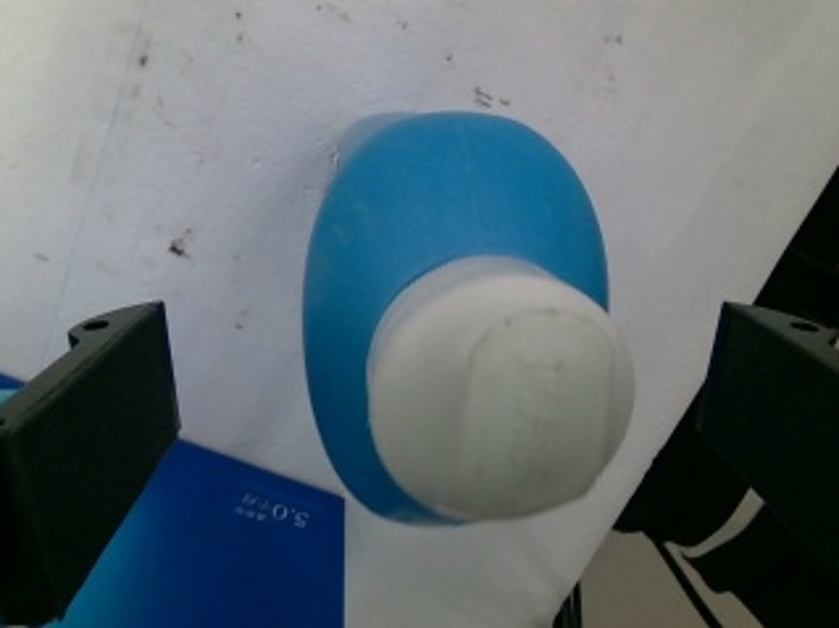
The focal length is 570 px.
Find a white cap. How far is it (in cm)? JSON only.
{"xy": [501, 371], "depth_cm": 5.9}
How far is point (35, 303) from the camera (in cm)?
25.0
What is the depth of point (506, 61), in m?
0.236
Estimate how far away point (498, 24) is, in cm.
23.1
